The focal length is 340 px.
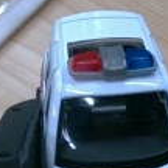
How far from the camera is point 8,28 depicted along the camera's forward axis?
0.483ft

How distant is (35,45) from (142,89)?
74mm

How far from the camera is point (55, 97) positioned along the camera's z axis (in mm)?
81

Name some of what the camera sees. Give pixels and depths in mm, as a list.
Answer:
- toy car (112, 140): 78 mm

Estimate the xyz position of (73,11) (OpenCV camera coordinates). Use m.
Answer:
(-0.005, -0.033, 0.159)

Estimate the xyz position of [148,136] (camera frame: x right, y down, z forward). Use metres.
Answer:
(0.015, 0.012, 0.080)

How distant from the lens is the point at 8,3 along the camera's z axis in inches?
6.28

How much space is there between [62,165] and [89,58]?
0.091 ft

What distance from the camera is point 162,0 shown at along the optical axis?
0.166 meters

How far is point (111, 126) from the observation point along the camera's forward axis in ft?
0.261

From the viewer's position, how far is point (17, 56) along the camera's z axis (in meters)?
0.141

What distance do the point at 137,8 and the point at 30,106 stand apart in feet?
0.299

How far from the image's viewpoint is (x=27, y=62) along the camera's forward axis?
0.457ft

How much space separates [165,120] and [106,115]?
1.4cm

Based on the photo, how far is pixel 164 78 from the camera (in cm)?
8.5
